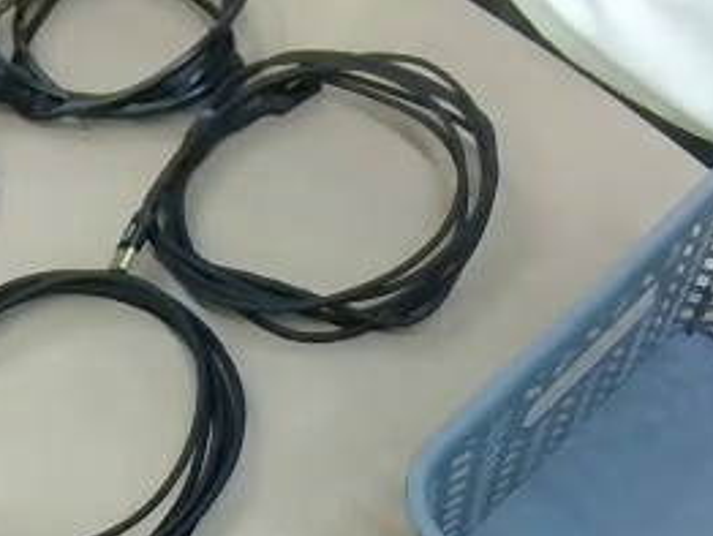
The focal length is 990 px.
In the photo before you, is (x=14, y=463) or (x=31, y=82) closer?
(x=14, y=463)

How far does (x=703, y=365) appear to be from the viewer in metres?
0.452

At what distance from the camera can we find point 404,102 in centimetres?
53.1

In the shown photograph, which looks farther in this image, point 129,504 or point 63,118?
point 63,118

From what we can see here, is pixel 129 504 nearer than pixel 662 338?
Yes

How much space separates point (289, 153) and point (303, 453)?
168 mm

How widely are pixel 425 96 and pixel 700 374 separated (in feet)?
0.632

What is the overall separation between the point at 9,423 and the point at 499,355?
0.750 ft

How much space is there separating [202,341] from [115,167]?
128 millimetres

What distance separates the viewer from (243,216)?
0.493m

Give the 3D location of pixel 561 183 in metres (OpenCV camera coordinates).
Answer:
(0.109, -0.046, 0.512)

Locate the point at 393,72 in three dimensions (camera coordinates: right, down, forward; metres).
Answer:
(0.021, -0.103, 0.516)

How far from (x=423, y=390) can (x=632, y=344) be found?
0.098 m

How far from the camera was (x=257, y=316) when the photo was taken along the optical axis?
456mm

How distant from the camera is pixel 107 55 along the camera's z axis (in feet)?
1.820

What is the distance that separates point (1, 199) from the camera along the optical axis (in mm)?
495

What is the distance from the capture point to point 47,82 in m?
0.523

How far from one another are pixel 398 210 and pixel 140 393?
0.159 meters

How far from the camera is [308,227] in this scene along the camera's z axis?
0.490 m

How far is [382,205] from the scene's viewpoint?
1.636ft

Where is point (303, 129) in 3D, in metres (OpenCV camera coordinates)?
(-0.027, -0.075, 0.526)

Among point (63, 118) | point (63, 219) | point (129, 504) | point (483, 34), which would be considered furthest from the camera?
point (483, 34)

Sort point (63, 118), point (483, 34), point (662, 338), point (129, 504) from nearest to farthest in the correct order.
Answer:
point (129, 504)
point (662, 338)
point (63, 118)
point (483, 34)
